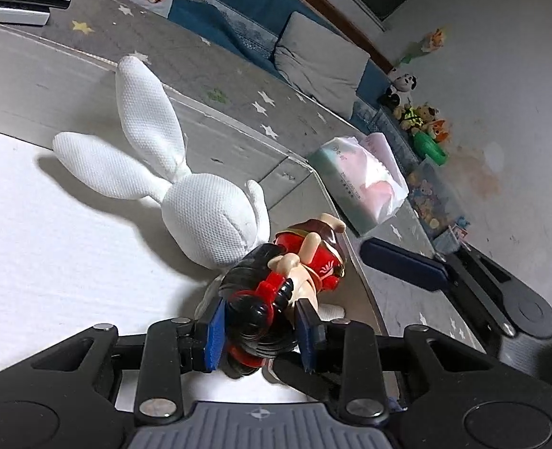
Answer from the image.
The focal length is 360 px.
[request] Compare the depth of the spot at pixel (473, 318) and the spot at pixel (395, 68). Which is farther?
[reply] the spot at pixel (395, 68)
[request] Find the distance between the spot at pixel (14, 31) and the spot at pixel (394, 38). (in feet) A rough figure will do.
[reply] approximately 10 ft
[request] How far from the camera would you say the spot at pixel (394, 38) is? (in feet) A rough figure will do.
[reply] approximately 9 ft
[request] Out of the spot at pixel (47, 15) and the spot at pixel (14, 31), which is closer in?
[reply] the spot at pixel (14, 31)
[request] Where along the depth axis is the spot at pixel (371, 131), counting from the camera? (in feet) A rough figure will do.
[reply] approximately 8 ft
[request] Need depth of the spot at pixel (533, 81) from the camera. (in feet) A rough figure will do.
[reply] approximately 6 ft
[request] Can you estimate how far the spot at pixel (533, 81) is from the spot at pixel (371, 131)? (in feet) A rough figure will do.
[reply] approximately 4 ft
